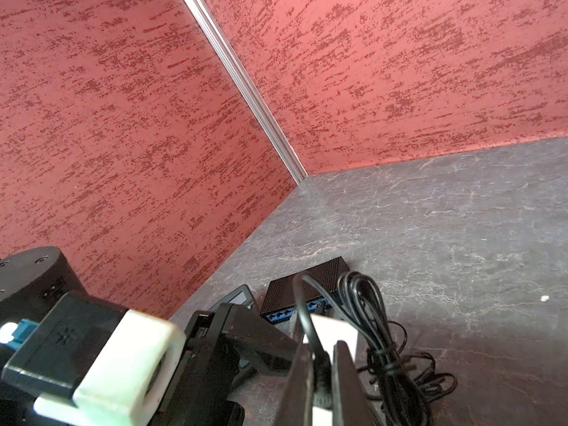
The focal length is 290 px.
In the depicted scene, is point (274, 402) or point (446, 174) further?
point (446, 174)

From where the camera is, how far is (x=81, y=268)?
0.67 m

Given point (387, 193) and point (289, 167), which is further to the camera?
point (289, 167)

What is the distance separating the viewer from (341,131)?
72.2 centimetres

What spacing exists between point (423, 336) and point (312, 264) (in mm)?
247

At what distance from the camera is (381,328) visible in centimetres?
12.7

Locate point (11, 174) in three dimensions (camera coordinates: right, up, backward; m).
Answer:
(-0.517, 0.072, -0.615)

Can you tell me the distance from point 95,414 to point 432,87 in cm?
58.3

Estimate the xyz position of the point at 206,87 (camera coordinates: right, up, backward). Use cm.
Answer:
(-20.9, 32.6, -80.6)

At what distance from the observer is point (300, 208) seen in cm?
75.2

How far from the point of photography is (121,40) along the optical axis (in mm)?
700

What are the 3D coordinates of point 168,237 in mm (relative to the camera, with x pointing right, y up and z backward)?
(-282, -54, -761)

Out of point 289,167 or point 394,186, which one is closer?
point 394,186

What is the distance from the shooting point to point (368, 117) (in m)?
0.64

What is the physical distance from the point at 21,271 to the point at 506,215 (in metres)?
0.47

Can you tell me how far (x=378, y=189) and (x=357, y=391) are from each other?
55.3cm

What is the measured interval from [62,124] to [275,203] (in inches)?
21.15

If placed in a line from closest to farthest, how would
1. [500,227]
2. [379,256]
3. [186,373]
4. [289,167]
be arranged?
[186,373] → [500,227] → [379,256] → [289,167]

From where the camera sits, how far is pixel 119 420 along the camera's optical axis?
4.19 inches

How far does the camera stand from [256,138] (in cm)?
89.1

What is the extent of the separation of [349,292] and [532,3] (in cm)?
46.5

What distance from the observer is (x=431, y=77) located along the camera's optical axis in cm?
48.2

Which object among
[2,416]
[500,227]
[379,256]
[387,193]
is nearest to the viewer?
[2,416]
